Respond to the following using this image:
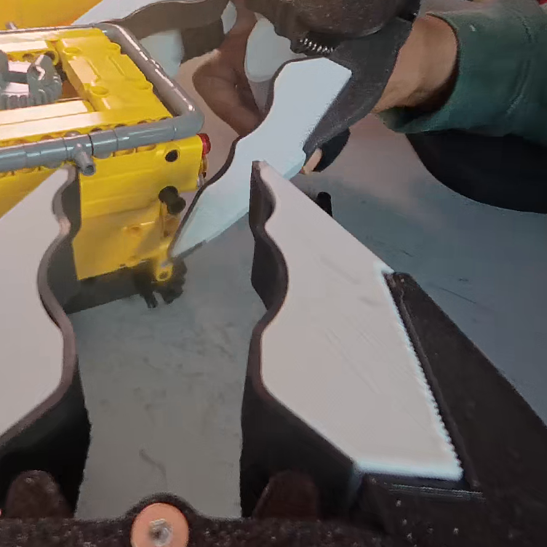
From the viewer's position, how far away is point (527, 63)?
0.990 feet

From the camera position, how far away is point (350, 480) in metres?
0.070

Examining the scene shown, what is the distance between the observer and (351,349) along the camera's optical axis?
85mm

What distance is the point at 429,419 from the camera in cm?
7.7

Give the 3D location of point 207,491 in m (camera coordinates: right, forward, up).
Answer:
(-0.027, 0.188, -0.078)

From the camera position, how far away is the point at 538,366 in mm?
273

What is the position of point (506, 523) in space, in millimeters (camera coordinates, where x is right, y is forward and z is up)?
(25, 67, -28)

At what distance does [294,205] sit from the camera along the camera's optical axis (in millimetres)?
117

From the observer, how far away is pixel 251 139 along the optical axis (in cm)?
18.8

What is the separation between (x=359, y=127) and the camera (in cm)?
38.9

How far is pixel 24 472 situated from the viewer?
0.210ft
